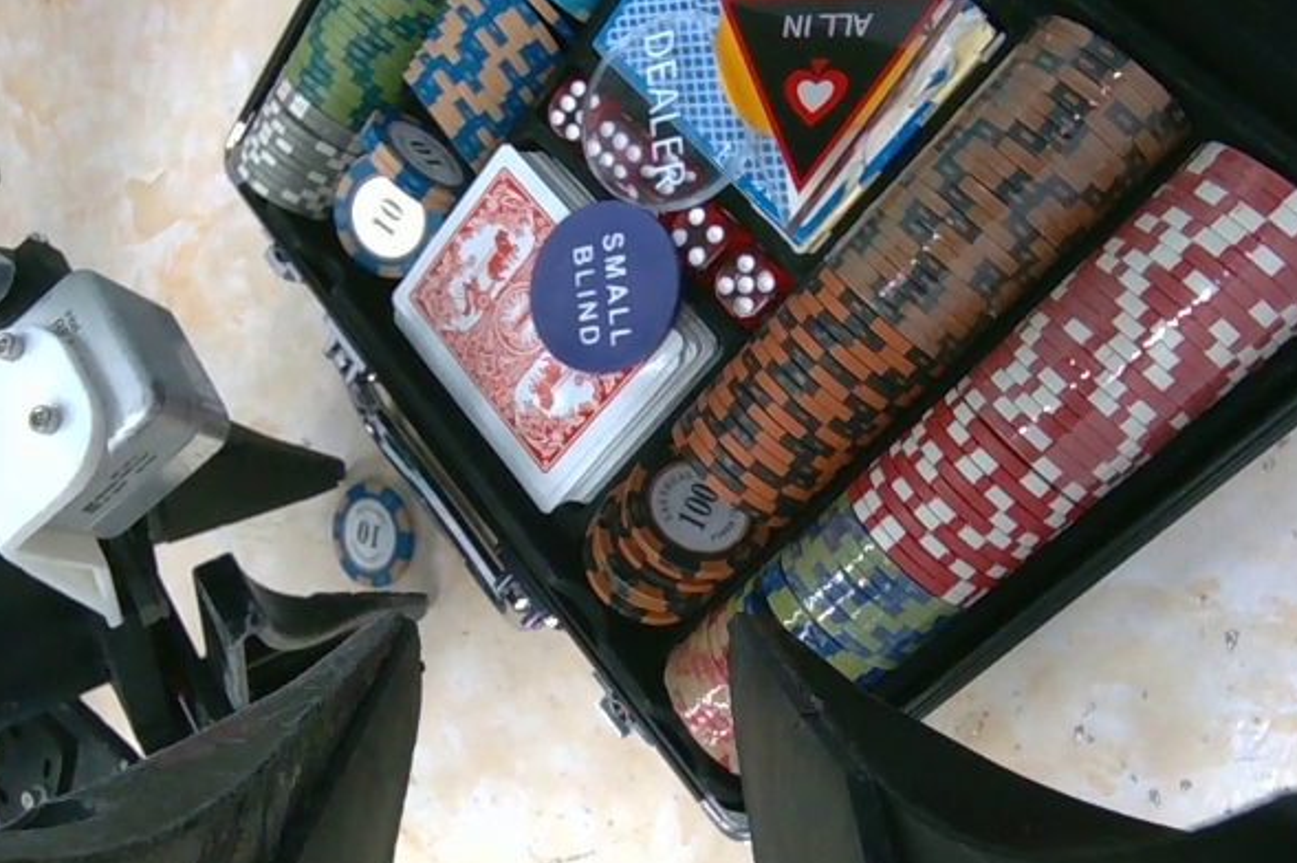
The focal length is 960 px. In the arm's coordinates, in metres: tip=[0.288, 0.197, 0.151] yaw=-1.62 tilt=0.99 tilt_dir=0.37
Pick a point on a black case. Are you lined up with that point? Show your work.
Black case: pixel (1280, 45)
Going straight down, the gripper lands at: (787, 584)
Error right in the image: about 0.097 m
Error up in the image: about 0.106 m
Image right, in the arm's axes = (cos(yaw), sin(yaw)) = (cos(-1.62), sin(-1.62)) = (-0.049, -0.999)
Image up, in the arm's axes = (-sin(yaw), cos(yaw)) = (0.999, -0.049)
Move = error right * image right + error up * image up = 0.097 * (-0.049, -0.999) + 0.106 * (0.999, -0.049) = (0.101, -0.102) m
New position = tip + move = (0.288, 0.197) + (0.101, -0.102) = (0.389, 0.095) m
Length of the move = sqrt(0.101^2 + (-0.102)^2) = 0.144 m
Lined up (within 0.02 m)? 0.144 >= 0.02, so no
